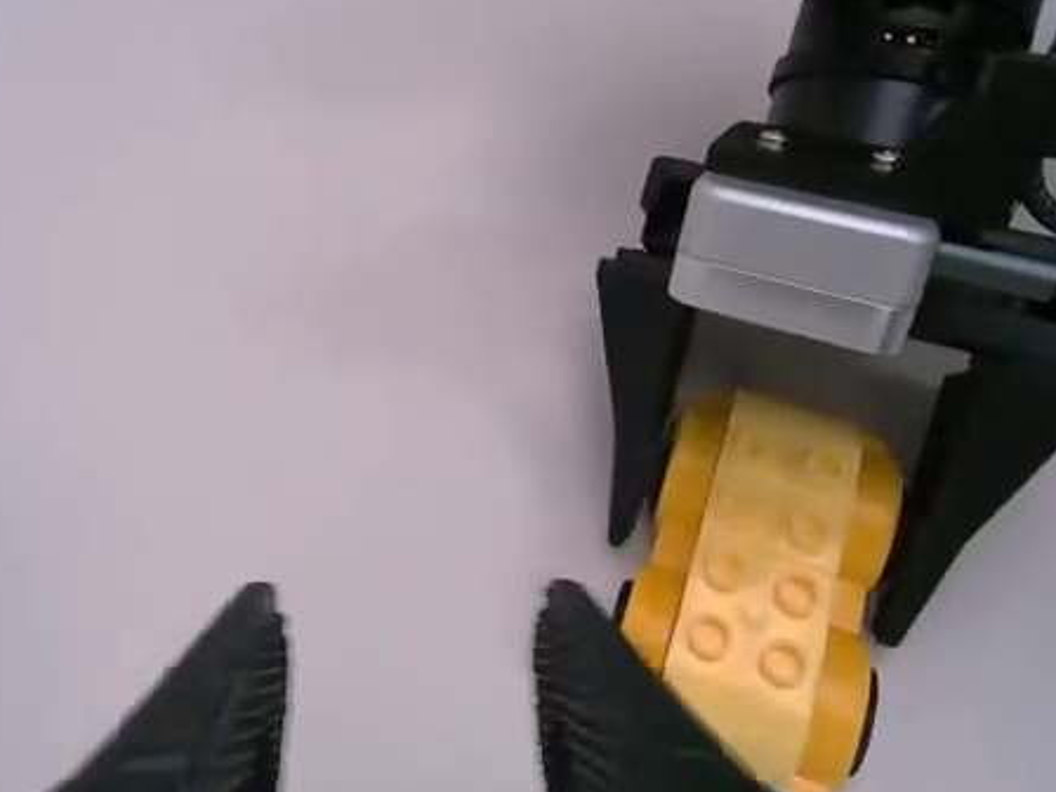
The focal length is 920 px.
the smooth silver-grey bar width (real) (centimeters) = 2.7
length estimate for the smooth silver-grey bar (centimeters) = 4.4
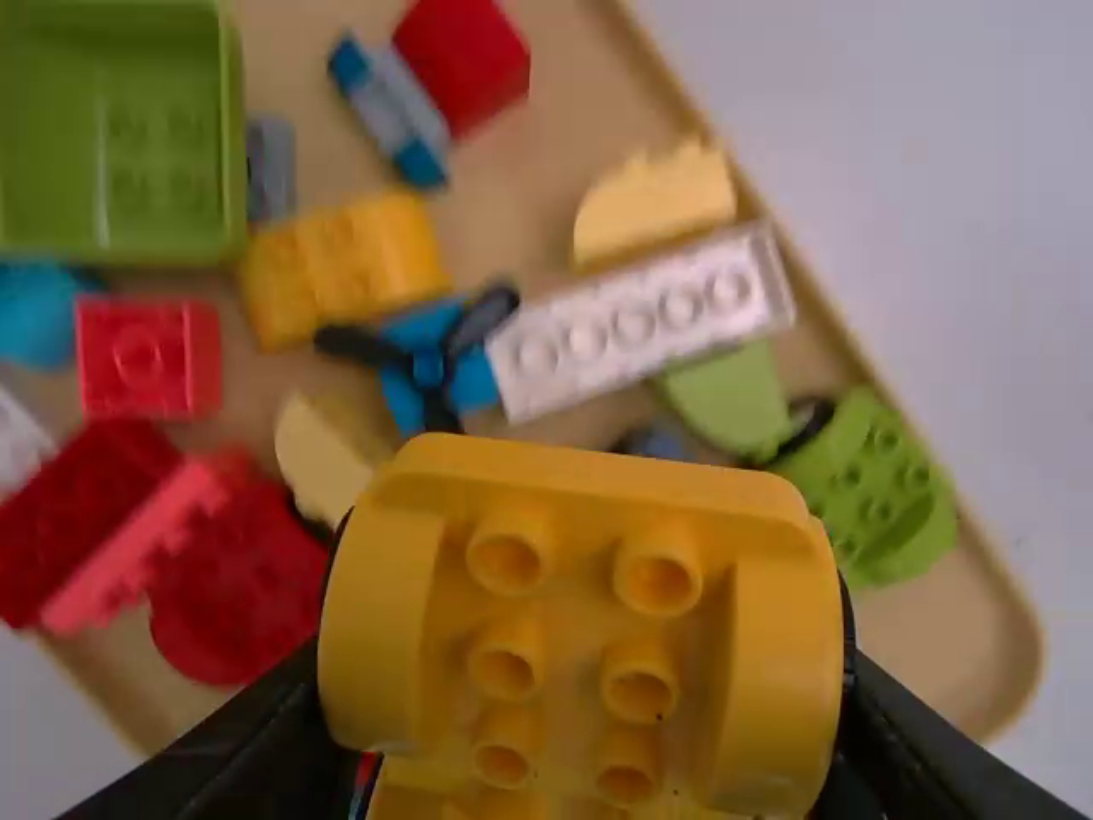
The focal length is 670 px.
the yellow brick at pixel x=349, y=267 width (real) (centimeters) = 3.4
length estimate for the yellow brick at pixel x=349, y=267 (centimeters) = 6.0
